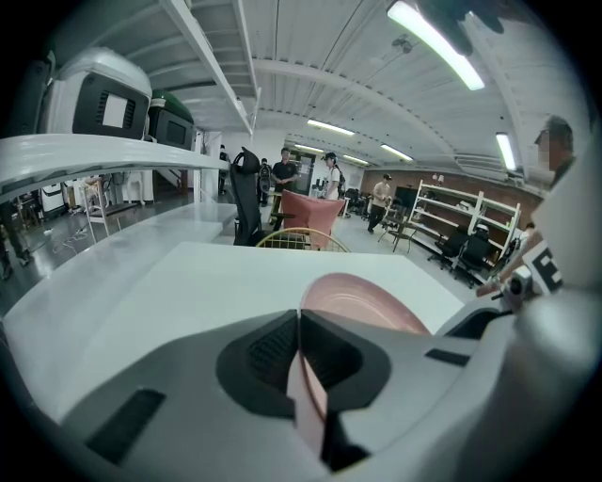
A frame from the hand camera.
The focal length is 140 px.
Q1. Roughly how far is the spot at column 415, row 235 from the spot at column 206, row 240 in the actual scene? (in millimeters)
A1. 5467 mm

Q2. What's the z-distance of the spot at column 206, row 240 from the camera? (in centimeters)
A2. 67.3 cm

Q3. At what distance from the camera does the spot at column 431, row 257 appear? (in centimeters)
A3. 289.0 cm

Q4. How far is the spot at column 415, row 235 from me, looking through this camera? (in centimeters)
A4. 401.4 cm

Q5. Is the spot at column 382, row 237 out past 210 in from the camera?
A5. no

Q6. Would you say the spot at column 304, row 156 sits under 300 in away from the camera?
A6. yes

